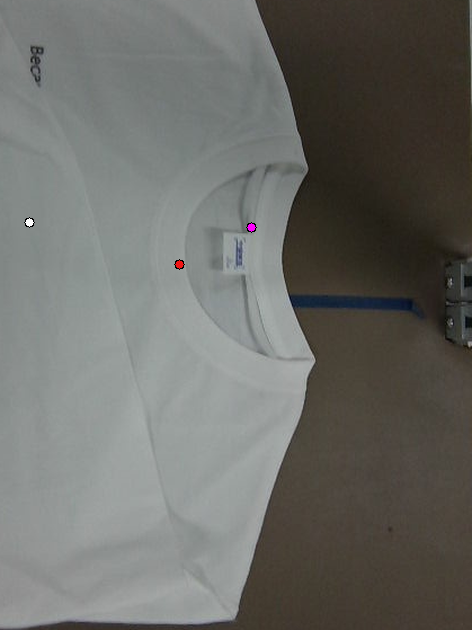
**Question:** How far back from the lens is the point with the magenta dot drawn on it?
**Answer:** Close to 40.2 centimeters.

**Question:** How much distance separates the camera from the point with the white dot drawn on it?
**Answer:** About 36.8 centimeters.

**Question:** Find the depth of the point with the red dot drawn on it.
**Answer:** Depth: 39.1 centimeters.

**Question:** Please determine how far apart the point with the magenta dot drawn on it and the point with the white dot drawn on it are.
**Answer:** About 16.0 centimeters, straight-line.

